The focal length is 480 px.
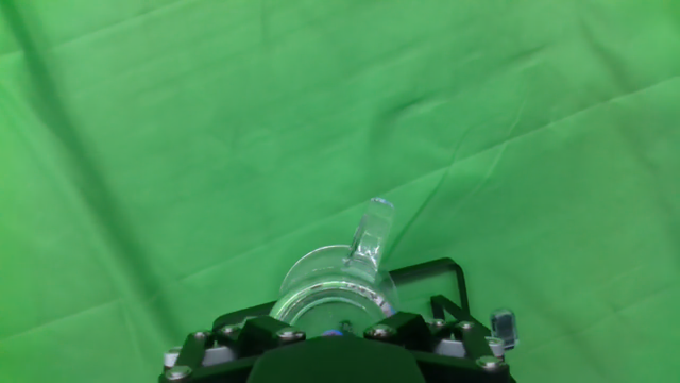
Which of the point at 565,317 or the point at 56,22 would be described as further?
the point at 565,317

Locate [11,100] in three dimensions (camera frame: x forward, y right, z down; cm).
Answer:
(32.4, -22.4, -5.8)

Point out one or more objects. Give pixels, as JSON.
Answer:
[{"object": "cup", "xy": [336, 282]}]

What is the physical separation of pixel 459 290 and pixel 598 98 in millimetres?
190

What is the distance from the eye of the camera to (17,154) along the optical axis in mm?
333

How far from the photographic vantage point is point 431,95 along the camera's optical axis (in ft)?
1.201

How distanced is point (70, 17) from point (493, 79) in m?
0.303

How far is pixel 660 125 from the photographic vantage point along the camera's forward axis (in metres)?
0.394

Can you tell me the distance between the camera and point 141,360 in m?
0.372

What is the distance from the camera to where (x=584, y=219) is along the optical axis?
15.87 inches

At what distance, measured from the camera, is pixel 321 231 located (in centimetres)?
37.4

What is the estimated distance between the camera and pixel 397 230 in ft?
1.254

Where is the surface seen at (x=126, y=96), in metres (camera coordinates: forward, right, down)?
(0.336, -0.151, -0.063)

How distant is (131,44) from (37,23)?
0.060 metres

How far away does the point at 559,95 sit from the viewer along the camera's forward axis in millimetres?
380

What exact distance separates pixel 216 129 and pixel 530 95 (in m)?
0.242

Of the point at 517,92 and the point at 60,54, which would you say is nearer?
the point at 60,54

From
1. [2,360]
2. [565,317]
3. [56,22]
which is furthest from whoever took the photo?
[565,317]
